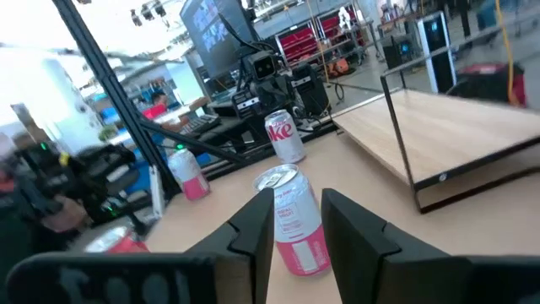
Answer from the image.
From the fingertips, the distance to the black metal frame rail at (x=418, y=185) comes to 27.7 centimeters.
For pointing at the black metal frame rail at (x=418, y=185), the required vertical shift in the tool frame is down.
